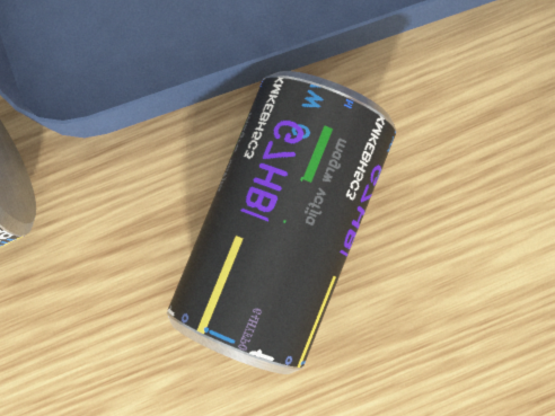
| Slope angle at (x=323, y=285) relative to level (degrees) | 54 degrees |
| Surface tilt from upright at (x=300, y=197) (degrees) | 84 degrees |
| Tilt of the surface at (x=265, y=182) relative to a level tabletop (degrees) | 23 degrees |
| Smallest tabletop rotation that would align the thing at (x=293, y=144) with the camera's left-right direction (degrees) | 68 degrees |
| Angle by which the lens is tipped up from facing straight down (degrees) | 4 degrees |
